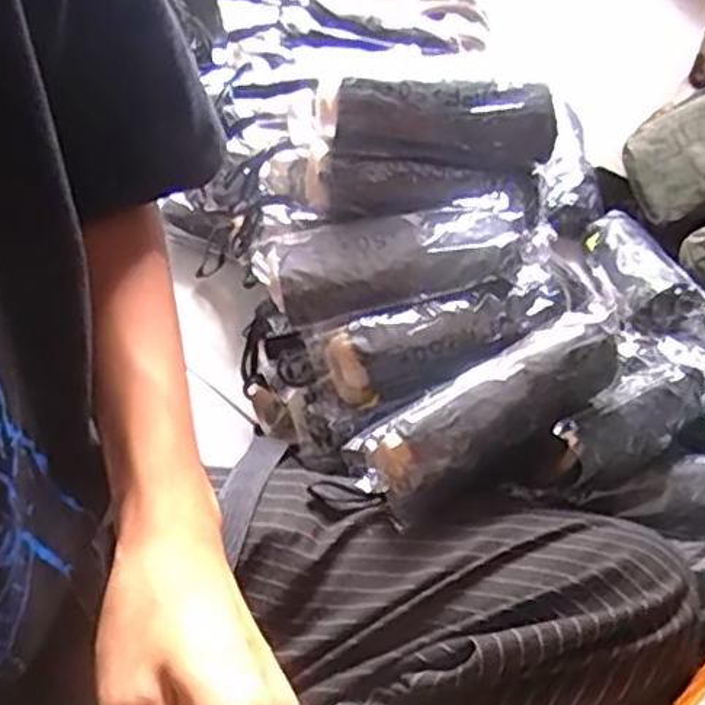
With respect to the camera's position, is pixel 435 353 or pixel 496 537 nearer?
pixel 496 537

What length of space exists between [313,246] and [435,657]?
275 millimetres

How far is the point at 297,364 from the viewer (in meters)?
0.628

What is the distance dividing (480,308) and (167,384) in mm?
263

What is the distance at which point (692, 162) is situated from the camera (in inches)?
30.33

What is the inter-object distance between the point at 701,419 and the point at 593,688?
0.258 meters

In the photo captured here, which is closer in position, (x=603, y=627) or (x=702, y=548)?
(x=603, y=627)

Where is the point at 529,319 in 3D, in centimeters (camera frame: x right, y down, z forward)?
(12.1, -2.3, 55.7)

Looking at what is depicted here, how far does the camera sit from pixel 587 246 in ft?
2.691

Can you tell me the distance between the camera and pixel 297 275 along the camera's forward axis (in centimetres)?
55.3

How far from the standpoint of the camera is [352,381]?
55.8 centimetres

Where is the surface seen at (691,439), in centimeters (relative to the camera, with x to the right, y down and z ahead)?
(25.5, 6.6, 61.4)

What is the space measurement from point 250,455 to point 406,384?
0.114 m

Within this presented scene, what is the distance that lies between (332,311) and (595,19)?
1000 millimetres

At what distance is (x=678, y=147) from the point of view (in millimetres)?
777

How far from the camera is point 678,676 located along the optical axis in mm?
467

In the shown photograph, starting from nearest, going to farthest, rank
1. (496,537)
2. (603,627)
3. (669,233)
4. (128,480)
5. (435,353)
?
(128,480)
(603,627)
(496,537)
(435,353)
(669,233)

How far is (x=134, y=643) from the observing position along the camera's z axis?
0.950 feet

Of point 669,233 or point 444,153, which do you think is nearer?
point 444,153

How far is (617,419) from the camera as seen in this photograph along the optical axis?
1.764 ft

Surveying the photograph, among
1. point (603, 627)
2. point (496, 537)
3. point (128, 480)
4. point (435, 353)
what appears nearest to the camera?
point (128, 480)

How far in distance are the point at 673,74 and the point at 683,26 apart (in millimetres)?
86

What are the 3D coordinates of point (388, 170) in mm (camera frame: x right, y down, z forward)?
(26, -129, 581)
